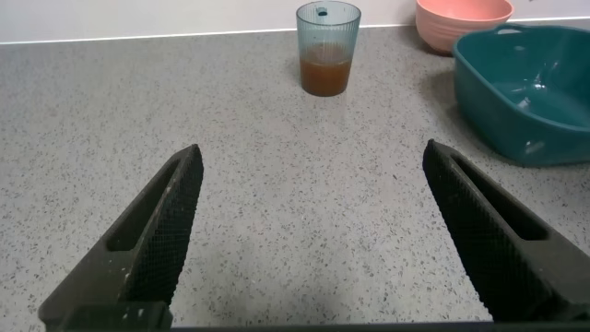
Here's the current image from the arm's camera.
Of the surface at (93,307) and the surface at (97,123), the surface at (97,123) is lower.
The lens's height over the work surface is 25 centimeters.
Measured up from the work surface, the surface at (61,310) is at 19 centimeters.
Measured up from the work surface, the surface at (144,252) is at 19 centimeters.
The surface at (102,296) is 19 centimeters above the work surface.
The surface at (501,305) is 17 centimeters above the work surface.
